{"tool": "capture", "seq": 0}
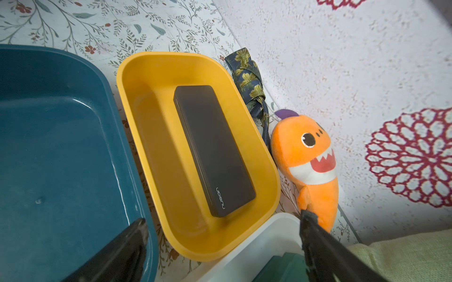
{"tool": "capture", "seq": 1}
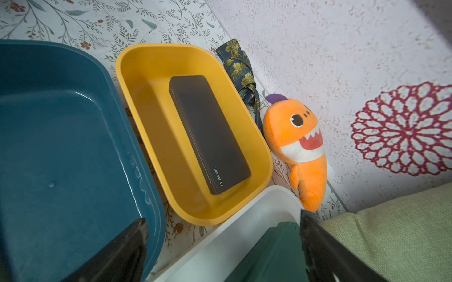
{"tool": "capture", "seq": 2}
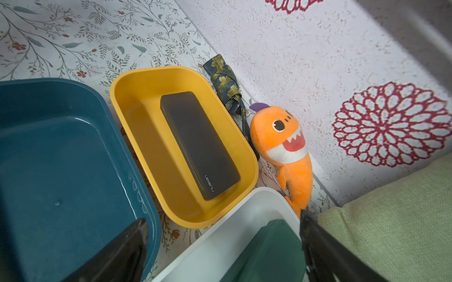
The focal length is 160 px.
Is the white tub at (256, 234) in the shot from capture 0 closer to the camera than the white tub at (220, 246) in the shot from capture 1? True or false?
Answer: True.
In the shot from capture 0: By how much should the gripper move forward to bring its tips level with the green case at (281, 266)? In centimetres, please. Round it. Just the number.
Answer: 5
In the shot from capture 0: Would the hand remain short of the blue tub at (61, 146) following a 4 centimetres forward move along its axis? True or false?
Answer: True.
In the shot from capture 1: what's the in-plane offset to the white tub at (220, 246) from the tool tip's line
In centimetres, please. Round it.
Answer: 1 to the left and 14 down
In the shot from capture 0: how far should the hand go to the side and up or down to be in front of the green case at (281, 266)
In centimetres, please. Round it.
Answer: 7 to the right and 15 down
